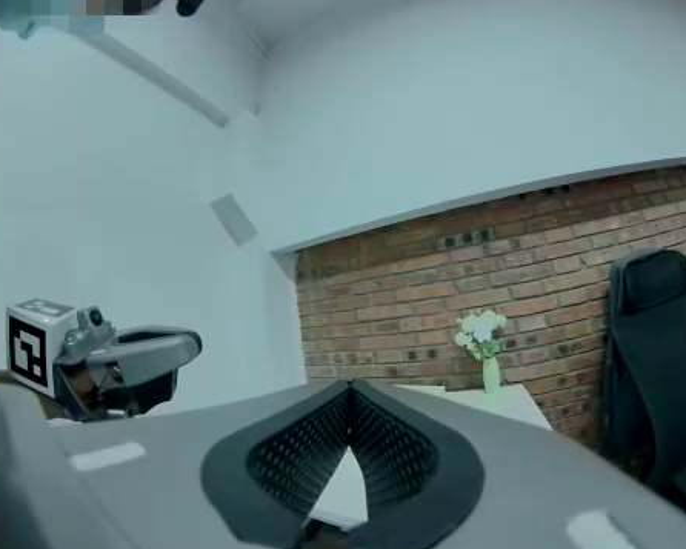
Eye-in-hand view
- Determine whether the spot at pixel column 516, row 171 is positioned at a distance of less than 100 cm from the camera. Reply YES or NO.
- YES
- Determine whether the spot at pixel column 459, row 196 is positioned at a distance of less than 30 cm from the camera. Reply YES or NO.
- NO
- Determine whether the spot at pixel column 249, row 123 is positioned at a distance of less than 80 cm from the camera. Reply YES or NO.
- NO
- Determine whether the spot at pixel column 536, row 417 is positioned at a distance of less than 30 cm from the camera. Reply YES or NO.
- NO
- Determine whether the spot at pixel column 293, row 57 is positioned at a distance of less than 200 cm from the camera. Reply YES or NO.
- YES
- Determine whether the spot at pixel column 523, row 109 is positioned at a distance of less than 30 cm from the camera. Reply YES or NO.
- NO
